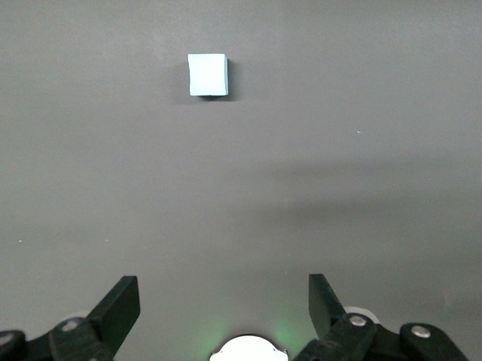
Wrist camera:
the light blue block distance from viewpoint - 18.0 inches
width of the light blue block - 2.3 inches
